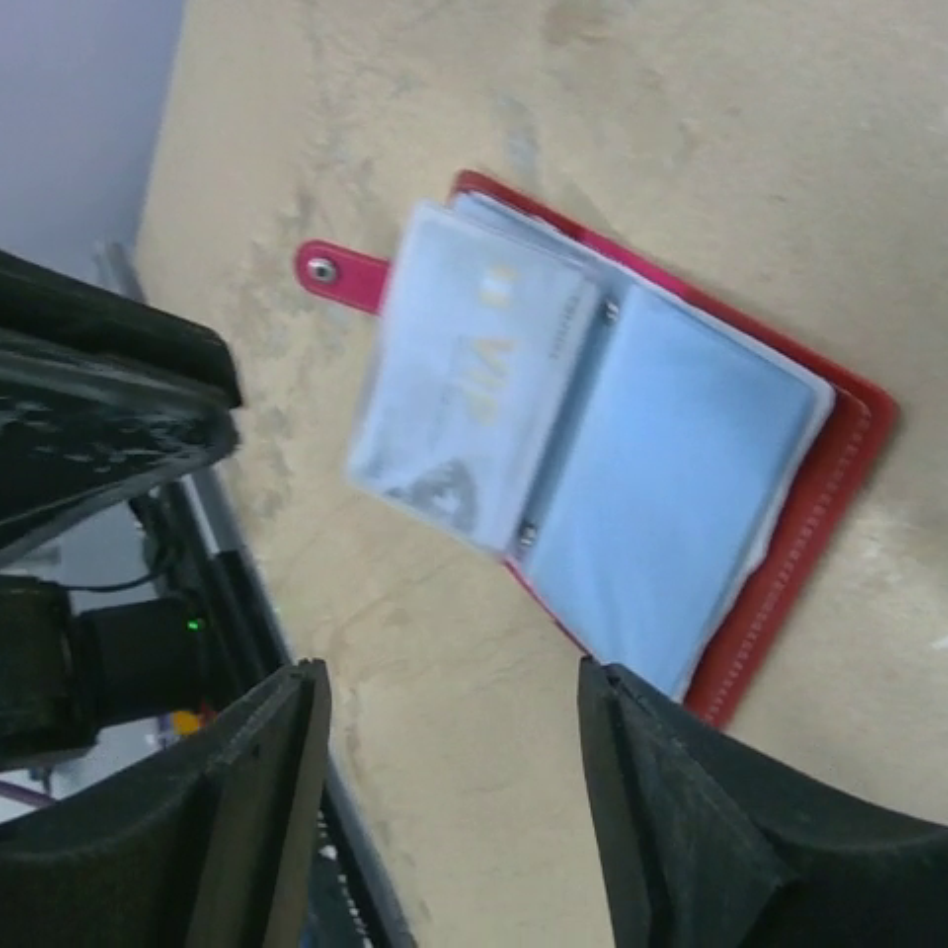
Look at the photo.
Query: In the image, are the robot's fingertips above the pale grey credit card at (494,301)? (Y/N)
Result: N
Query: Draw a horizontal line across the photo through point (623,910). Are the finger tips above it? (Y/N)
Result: Y
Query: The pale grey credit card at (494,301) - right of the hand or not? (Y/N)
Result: Y
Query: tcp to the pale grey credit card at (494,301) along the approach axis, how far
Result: 12.3 centimeters
